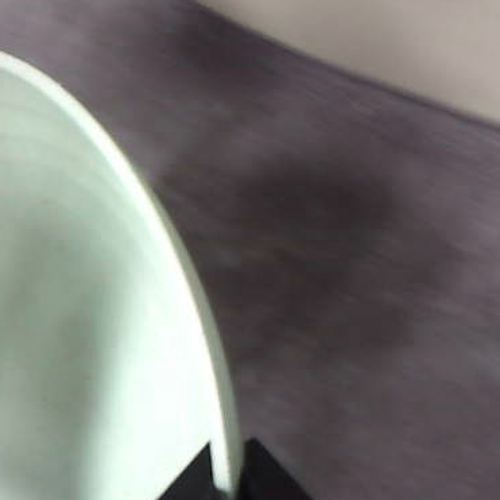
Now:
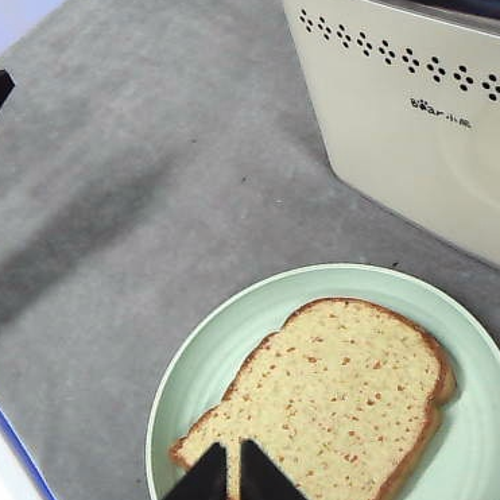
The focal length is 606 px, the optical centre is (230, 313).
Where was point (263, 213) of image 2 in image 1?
[100, 71]
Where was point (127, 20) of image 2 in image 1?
out of view
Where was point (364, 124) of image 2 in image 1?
out of view
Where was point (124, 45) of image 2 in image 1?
out of view
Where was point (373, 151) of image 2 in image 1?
out of view
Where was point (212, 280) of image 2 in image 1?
hidden
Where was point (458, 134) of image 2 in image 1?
out of view
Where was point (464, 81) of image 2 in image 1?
out of view
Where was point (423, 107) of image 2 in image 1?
out of view
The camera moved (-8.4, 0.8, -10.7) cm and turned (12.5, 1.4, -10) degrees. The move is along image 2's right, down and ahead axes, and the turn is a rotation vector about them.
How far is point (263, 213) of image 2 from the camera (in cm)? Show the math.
Same point in image 1: (100, 71)
Lens distortion: small
Corrected for the turn = (100, 71) rotated by (-12.5, -1.4, 10) degrees = (124, 194)
Shift in x = 124 - 263 = -139 px
Pixels from centre = 124 - 230 = -106 px
Depth = (focal length * move right - pixels from centre * move ahead) / shift = (606 * (-8.4) - (-106) * (-10.7)) / (-139) = (-5090.4 - 1134.2) / (-139) = -6224.6 / (-139) = 44.8 cm
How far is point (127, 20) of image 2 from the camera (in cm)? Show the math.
Same point in image 1: out of view, so can't triangulate
Depth by eye ≈ 65.0 cm
